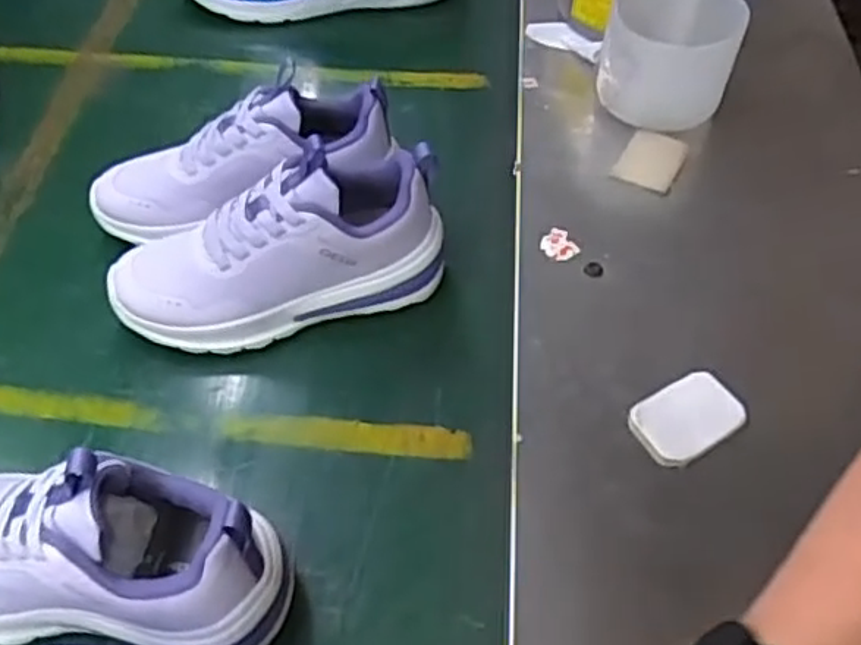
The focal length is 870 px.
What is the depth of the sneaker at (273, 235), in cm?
55.6
